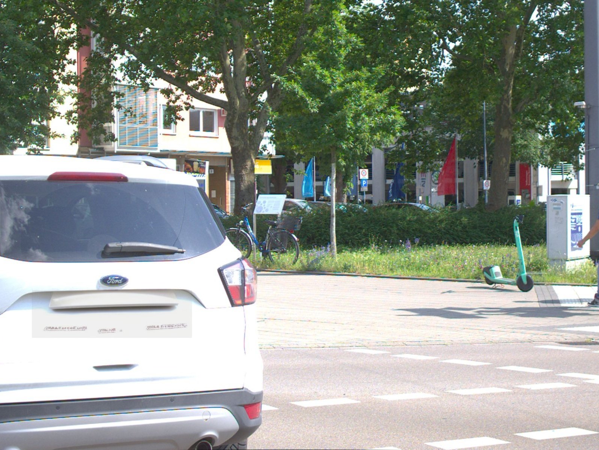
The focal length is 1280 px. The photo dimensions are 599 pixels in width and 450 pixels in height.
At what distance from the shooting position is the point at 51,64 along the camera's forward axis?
1364 inches

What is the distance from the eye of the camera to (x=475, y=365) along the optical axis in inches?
466

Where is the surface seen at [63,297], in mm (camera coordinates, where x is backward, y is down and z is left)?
(-4936, 279, 911)

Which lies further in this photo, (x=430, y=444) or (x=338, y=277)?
(x=338, y=277)

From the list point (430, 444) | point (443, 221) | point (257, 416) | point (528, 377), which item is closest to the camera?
point (257, 416)

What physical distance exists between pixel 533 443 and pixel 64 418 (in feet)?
12.4

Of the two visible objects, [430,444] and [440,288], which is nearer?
[430,444]

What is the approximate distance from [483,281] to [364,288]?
2.34 m

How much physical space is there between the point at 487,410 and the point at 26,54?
23456 millimetres

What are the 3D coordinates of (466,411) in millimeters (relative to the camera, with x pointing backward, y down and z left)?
(-9049, 1305, -1173)

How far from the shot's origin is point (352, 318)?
16.3m

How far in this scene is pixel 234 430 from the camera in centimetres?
520

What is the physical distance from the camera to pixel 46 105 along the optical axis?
30621 millimetres

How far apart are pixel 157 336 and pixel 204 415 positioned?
0.37 m

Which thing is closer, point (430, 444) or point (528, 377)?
point (430, 444)

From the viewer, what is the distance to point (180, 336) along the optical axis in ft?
17.6

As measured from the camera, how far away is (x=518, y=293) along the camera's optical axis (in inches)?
752

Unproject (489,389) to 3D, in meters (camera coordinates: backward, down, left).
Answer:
(-10.22, 1.30, -1.51)

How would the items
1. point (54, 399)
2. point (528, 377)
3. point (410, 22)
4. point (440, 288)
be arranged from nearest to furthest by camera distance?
1. point (54, 399)
2. point (528, 377)
3. point (440, 288)
4. point (410, 22)

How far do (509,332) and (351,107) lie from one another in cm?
1070

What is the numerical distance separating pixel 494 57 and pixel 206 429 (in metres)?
36.0

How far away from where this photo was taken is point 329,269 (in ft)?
76.0

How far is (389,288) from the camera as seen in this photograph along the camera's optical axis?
19969 mm
